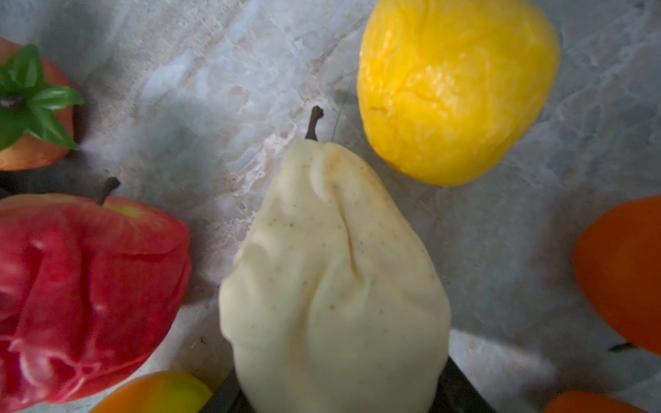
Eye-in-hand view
range the surface at column 96, row 31 to the surface at column 205, row 137: 8.8 cm
est. distance the surface at column 118, row 354 to the surface at column 77, row 59: 15.3 cm
the surface at column 253, row 39 z-depth: 11.5 cm
which farther the surface at column 118, row 354 or the surface at column 196, row 199: The surface at column 196, row 199
the surface at column 77, row 59 depth from viewpoint: 14.5 cm
measured depth of the surface at column 178, row 31: 12.6 cm
the surface at column 96, row 31 range from camera: 13.9 cm
true distance the surface at column 178, row 31 to the surface at column 253, row 39: 4.3 cm
